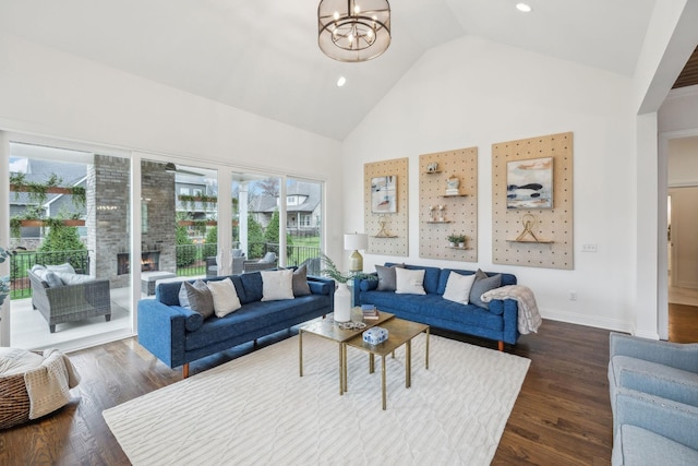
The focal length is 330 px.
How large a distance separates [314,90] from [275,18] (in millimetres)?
1473

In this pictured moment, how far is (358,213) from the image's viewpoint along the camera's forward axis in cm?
677

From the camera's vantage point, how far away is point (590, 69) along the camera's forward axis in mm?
4332

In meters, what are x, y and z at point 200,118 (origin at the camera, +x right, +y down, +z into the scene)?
(-2.11, -1.62, 4.64)

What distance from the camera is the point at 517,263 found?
4.90 m

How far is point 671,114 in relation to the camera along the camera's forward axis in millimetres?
3967

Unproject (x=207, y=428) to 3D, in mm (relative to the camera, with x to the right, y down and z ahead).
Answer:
(-986, 1363, 2287)

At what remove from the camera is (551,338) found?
13.0 feet

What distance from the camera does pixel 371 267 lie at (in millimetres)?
6551

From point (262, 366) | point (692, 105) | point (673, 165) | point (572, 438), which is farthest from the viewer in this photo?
point (673, 165)

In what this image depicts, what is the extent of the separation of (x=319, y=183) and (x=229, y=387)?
456 cm

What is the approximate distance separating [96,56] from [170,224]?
6.75 ft

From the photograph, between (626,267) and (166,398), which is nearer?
(166,398)

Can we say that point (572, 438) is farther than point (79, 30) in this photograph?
No

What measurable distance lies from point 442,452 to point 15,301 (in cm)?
434

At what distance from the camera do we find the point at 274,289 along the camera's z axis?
4176 mm

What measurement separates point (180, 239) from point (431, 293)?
3.60 meters

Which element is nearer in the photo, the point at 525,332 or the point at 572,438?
the point at 572,438

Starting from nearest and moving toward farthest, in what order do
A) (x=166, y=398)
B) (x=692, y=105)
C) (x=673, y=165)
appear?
1. (x=166, y=398)
2. (x=692, y=105)
3. (x=673, y=165)

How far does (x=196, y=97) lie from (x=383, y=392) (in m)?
4.44

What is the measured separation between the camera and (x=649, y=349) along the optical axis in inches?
85.6

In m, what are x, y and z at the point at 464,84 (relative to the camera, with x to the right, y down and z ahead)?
(1.88, -2.43, 5.36)

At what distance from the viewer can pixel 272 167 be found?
18.5 feet
